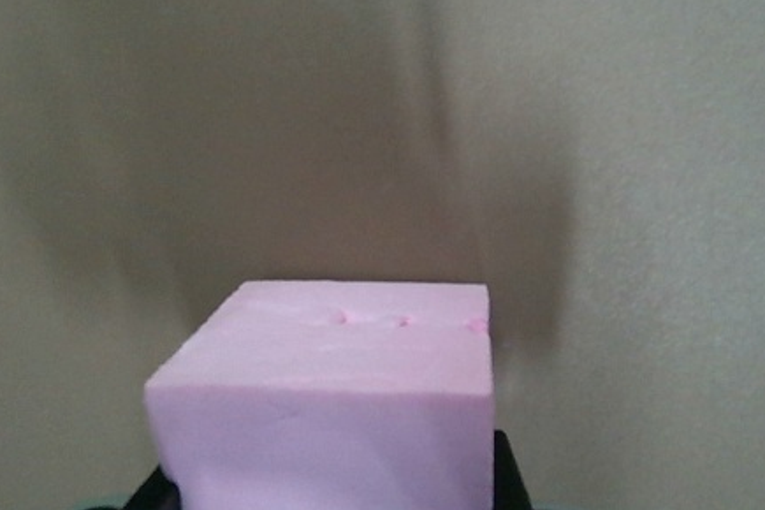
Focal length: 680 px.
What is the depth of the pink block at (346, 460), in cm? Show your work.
Physical size ≈ 5.9 cm
Endpoints: (162, 460), (491, 460)
Size in the image = 491 - 162 = 329 px
Depth = focal length × physical size / size in the image = 680 × 5.9 / 329 = 12.2 cm
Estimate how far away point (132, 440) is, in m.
0.20
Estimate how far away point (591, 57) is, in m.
0.15
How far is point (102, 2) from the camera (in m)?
0.17
